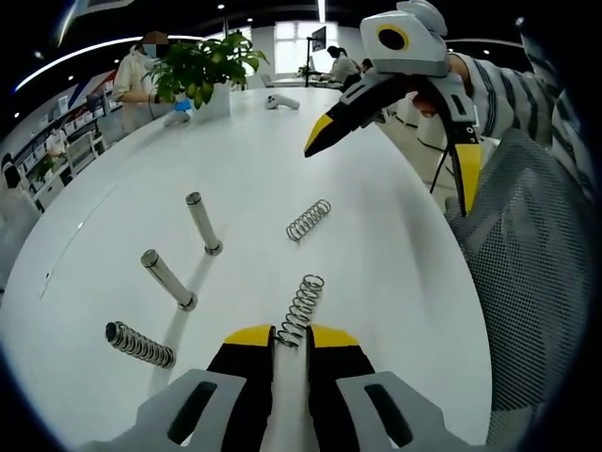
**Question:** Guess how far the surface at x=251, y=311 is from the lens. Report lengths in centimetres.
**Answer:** Around 13.1 centimetres

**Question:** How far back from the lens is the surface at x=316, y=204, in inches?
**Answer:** Around 7.6 inches

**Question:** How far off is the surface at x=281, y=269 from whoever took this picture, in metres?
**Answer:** Around 0.156 metres

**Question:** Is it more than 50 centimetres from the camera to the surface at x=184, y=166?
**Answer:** No

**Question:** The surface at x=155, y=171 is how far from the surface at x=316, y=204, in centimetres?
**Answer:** Around 31.8 centimetres

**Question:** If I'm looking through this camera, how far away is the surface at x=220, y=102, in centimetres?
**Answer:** Around 52.7 centimetres

